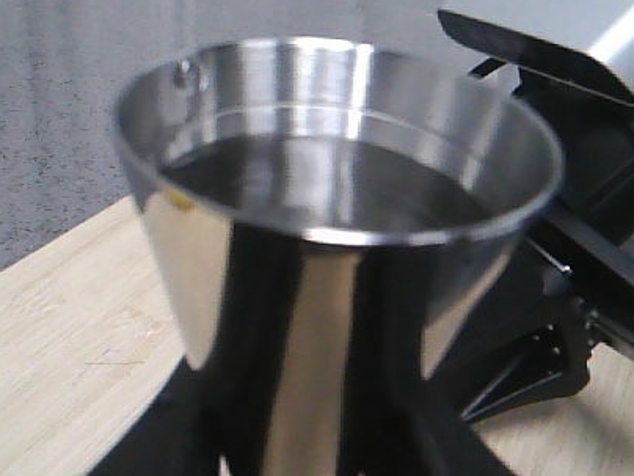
- closer to camera: the spot at pixel (217,121) or the spot at pixel (559,274)? Tell me briefly.
- The spot at pixel (217,121) is closer.
- Now find how far the spot at pixel (559,274) is from the spot at pixel (217,121). Measure in centimeters. Tell me briefly.
- Somewhere around 16.1 centimetres.
- Range to the spot at pixel (314,450) (centimeters)? Tell me briefly.
- The camera is 8.6 centimetres from the spot at pixel (314,450).
